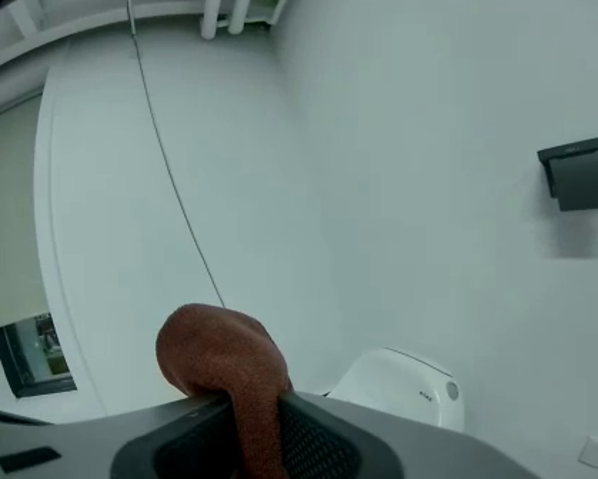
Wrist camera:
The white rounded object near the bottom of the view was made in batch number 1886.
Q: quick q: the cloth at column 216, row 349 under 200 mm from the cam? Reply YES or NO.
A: YES
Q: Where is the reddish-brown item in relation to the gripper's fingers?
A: Between them
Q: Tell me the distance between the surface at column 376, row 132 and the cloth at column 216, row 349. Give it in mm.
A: 992
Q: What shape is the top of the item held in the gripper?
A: Rounded, like a bulge
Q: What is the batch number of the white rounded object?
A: 1886
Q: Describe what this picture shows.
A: A gripper holds a reddish-brown cloth in a room with pale walls, with a white rounded object, a window and a dark wall-mounted fixture in view.
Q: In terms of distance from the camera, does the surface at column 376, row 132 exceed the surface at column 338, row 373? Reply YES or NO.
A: NO
